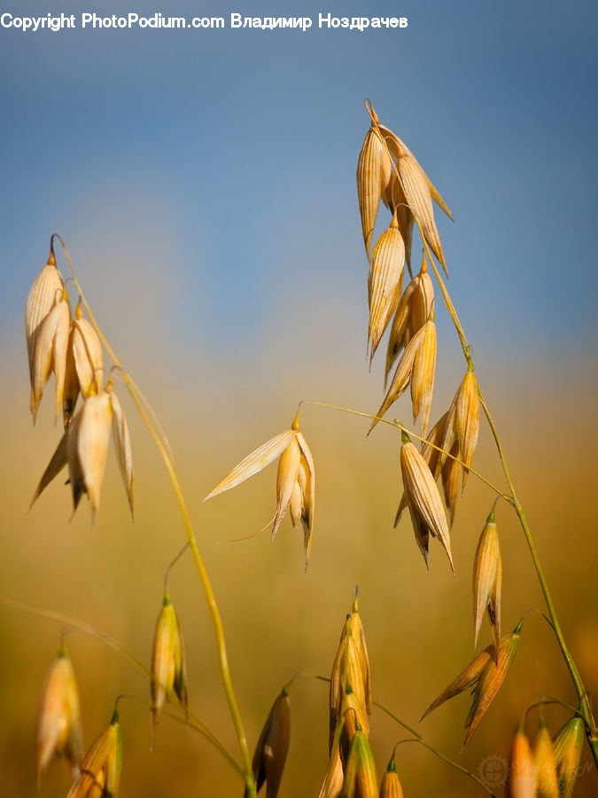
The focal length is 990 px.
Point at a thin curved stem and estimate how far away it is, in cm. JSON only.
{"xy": [411, 434], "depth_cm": 15.9}
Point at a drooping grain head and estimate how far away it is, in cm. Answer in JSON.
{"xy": [384, 283], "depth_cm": 16.6}
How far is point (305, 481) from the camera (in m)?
0.170
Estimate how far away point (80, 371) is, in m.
0.149
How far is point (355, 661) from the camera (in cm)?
16.0
